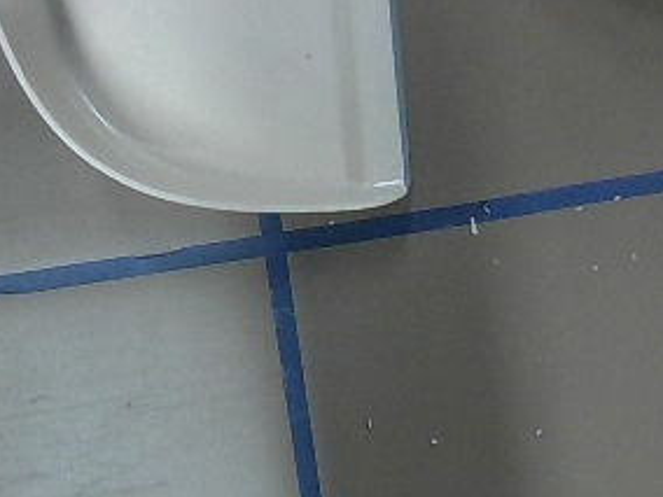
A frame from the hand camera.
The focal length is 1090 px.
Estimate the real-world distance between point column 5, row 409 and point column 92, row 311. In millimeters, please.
Around 62 mm
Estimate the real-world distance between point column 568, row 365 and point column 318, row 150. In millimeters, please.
Around 155 mm
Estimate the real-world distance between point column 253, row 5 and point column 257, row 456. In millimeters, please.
Around 204 mm
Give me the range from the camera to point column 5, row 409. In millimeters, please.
Around 498 mm
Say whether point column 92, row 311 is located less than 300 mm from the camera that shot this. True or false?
False
